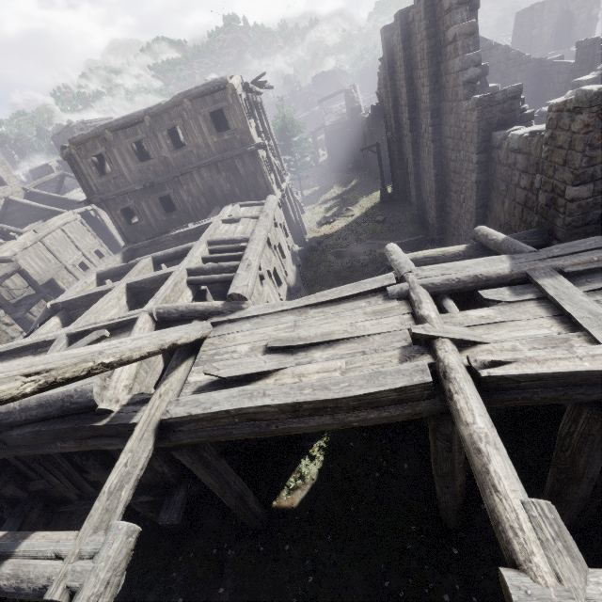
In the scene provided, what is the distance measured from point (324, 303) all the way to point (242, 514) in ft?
18.5

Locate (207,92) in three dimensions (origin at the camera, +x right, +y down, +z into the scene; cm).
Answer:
(-431, -960, 1388)

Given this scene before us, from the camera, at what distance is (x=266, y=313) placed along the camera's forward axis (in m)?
6.73

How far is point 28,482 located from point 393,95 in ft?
88.1

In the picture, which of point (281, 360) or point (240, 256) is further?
point (240, 256)

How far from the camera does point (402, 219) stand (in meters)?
22.1

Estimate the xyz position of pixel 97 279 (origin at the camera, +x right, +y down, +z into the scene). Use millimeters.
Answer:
(-7812, -812, 11547)

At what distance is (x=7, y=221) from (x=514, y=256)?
1490 inches

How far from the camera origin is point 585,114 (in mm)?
5703

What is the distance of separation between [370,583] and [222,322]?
22.3 feet

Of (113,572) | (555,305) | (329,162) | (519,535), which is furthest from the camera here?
(329,162)

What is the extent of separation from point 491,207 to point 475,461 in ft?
35.0

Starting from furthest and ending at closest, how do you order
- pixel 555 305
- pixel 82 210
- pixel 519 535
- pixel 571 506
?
1. pixel 82 210
2. pixel 571 506
3. pixel 555 305
4. pixel 519 535

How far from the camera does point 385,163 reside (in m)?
29.4

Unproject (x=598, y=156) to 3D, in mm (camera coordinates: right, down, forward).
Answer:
(5907, -2865, 5973)

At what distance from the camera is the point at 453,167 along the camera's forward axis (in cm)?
1377

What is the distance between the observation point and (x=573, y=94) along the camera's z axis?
45.0 ft

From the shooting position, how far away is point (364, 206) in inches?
1052

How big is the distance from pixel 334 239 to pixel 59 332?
60.4ft

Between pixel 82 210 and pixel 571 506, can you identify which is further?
pixel 82 210

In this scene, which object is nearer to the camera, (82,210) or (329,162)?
(82,210)

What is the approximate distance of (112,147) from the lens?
603 inches

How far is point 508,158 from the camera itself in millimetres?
9281
